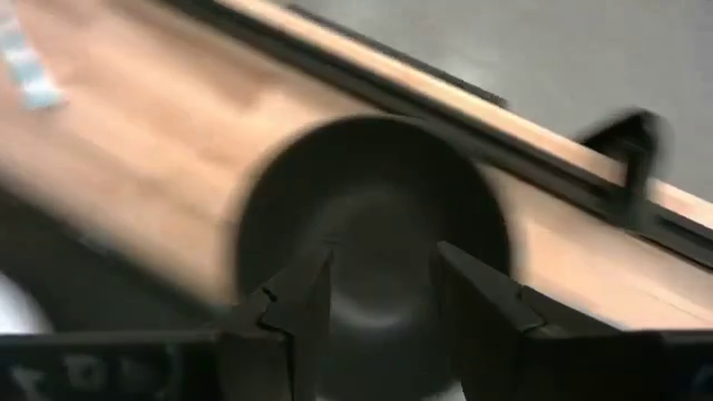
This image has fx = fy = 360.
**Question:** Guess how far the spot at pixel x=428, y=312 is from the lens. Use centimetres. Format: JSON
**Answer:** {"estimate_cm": 24.1}

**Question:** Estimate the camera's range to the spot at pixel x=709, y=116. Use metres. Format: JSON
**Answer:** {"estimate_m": 1.053}

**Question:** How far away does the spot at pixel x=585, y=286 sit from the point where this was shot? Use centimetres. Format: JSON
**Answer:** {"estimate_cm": 23.9}

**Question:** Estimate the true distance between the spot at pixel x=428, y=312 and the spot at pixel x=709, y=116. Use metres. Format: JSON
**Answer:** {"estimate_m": 1.321}

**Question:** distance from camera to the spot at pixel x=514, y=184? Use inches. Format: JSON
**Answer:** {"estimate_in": 10.0}

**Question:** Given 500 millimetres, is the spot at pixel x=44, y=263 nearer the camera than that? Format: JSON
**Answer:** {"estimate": true}

